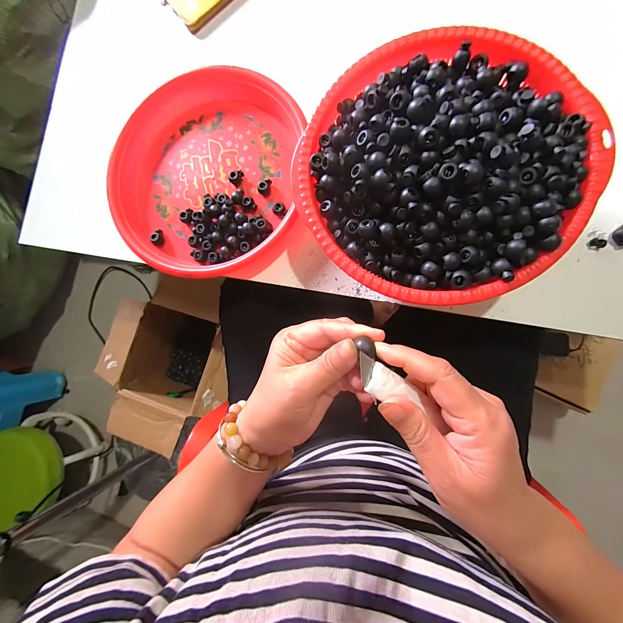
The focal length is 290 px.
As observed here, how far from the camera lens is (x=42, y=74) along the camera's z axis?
451 millimetres

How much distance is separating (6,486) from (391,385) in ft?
3.414

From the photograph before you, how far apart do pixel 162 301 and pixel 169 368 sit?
20.6cm

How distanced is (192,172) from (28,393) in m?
0.991

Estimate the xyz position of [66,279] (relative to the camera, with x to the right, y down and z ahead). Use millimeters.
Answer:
(-803, -106, 934)

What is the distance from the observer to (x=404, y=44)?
24.7 cm

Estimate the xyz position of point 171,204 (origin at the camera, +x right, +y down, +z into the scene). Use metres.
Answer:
(-0.180, -0.138, 0.367)

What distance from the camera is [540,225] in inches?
8.40

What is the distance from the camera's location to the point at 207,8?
1.234 ft

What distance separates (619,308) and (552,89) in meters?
0.225

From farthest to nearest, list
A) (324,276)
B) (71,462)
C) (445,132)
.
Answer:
1. (71,462)
2. (324,276)
3. (445,132)

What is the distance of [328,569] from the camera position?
169mm

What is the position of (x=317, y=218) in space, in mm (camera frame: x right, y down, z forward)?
(6, -82, 253)

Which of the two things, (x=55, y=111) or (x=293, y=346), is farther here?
(x=55, y=111)

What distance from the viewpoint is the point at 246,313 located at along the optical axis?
0.460m

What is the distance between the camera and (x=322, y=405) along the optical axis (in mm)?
238

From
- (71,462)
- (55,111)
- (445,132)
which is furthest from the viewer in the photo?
(71,462)

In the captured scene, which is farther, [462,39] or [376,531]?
[462,39]

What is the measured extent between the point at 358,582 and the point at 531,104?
35.5 cm

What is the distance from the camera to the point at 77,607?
18.1cm

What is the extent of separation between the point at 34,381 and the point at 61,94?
87.8 cm

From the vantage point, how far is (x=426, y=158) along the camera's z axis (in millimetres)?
224

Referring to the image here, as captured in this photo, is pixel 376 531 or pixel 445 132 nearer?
pixel 376 531
